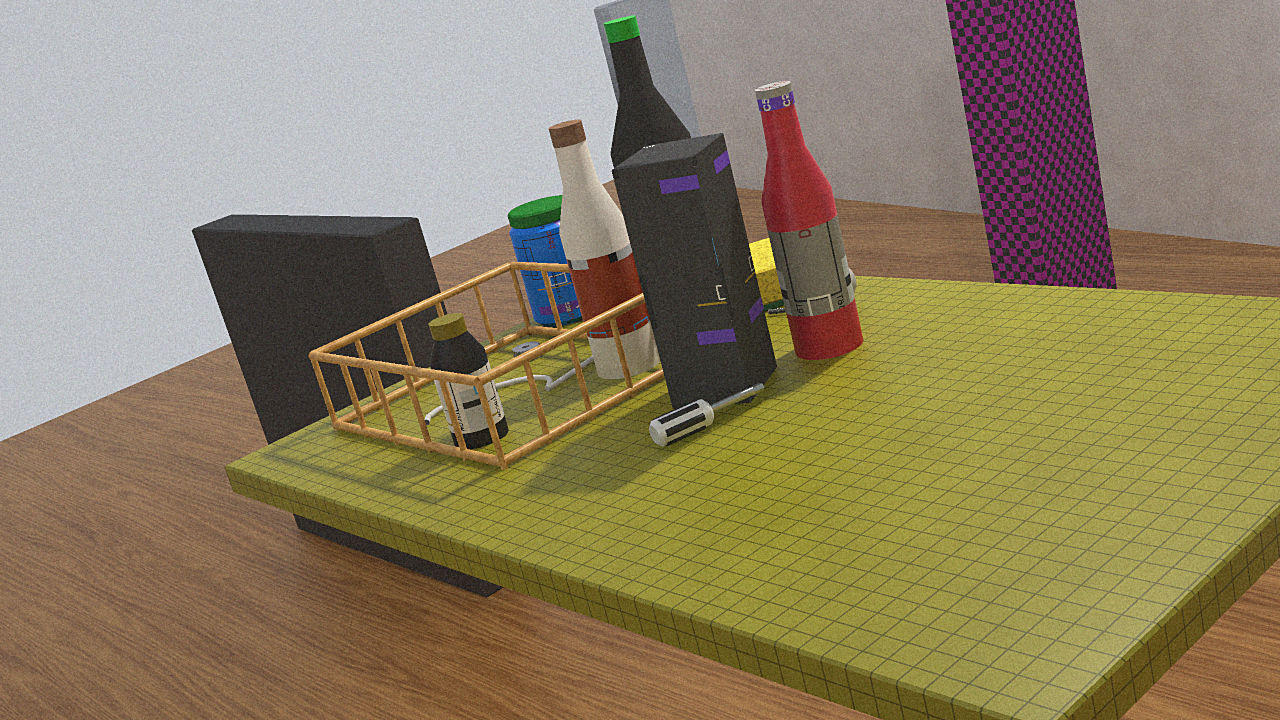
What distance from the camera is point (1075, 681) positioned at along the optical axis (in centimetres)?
70.3

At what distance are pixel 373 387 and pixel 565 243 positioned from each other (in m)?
0.26

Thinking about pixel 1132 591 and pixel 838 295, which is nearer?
pixel 1132 591

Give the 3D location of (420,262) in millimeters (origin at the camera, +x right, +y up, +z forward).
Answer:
(-449, 199, 2925)

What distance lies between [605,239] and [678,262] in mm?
139

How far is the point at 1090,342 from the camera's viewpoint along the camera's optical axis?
1105mm

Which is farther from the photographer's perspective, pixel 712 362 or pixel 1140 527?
pixel 712 362

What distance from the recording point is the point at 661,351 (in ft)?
3.85

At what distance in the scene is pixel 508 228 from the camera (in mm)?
6664

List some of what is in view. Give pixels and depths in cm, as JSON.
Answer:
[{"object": "screwdriver", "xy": [693, 417], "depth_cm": 111.9}]

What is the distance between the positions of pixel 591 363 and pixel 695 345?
221 millimetres

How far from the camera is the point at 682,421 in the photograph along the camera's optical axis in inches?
43.89

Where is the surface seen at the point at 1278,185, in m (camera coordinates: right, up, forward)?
(1.725, 0.471, 3.865)

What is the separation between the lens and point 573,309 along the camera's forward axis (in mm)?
1494

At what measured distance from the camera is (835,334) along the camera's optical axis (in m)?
1.21

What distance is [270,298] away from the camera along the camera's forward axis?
3.31 metres

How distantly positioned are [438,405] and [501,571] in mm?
369

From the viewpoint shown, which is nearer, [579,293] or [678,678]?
[579,293]
